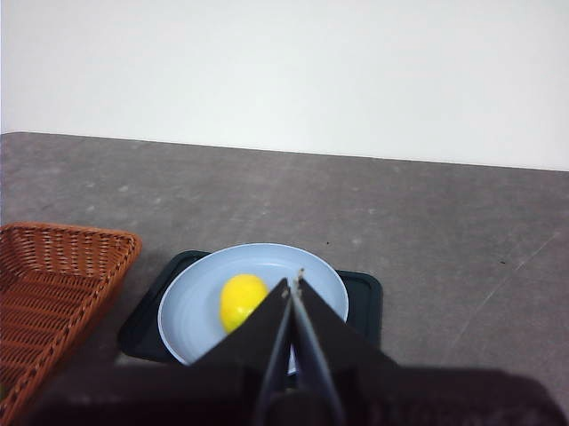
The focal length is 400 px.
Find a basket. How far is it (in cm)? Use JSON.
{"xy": [62, 271], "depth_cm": 49.8}
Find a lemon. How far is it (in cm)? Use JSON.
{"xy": [245, 290], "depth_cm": 39.7}
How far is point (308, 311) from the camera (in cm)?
10.3
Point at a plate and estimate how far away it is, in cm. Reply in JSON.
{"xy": [190, 328], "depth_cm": 42.3}
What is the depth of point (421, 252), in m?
0.542
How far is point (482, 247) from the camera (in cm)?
54.9
